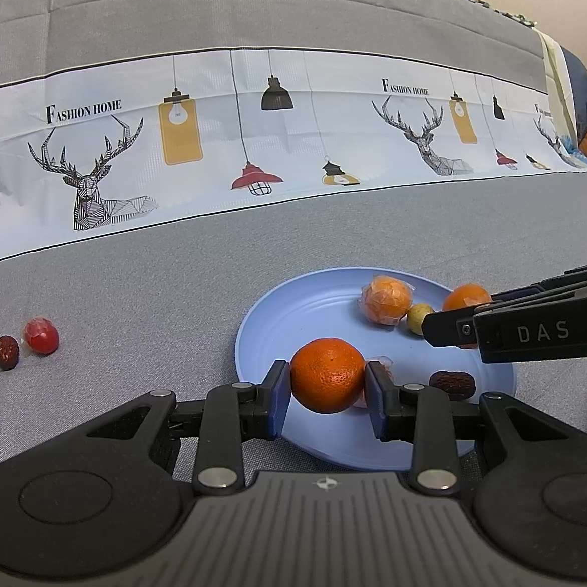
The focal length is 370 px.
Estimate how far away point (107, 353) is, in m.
0.254
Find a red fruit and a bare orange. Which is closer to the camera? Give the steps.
Red fruit: at (41, 336), depth ≈ 23.1 cm
Bare orange: at (328, 368), depth ≈ 15.1 cm
Comparison: 15.1 < 23.1
Closer: bare orange
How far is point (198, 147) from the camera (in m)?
0.527
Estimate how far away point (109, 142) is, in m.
0.469
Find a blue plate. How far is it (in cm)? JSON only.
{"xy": [316, 304], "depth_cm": 31.9}
